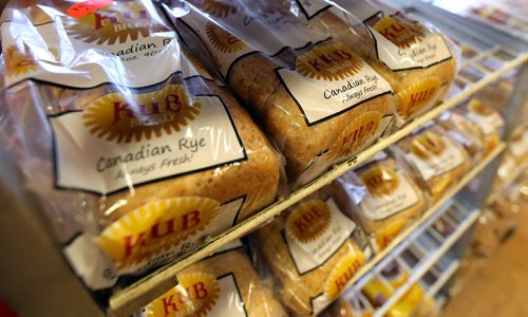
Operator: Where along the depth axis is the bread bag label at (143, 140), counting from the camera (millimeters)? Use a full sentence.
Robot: Relative to the camera, the bread bag label at (143, 140) sits at a depth of 271 mm.
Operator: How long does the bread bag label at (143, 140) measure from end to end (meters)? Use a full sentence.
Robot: The estimated length of the bread bag label at (143, 140) is 0.095 m.
